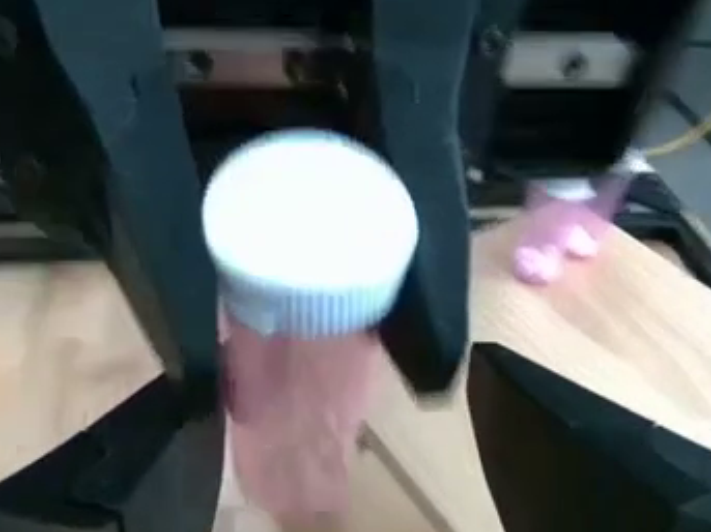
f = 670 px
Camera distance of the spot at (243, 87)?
The spot at (243, 87) sits about 133 millimetres away.
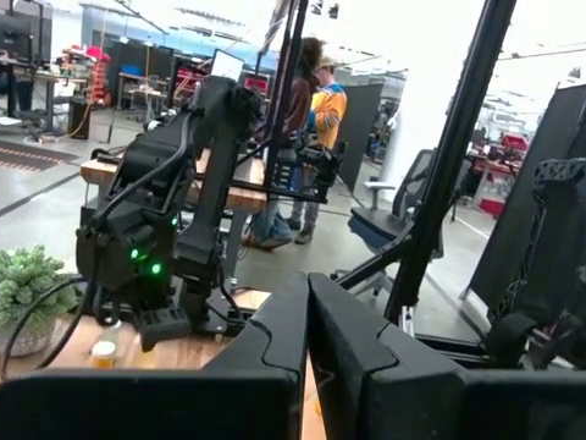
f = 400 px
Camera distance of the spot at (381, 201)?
The spot at (381, 201) sits about 3252 millimetres away.
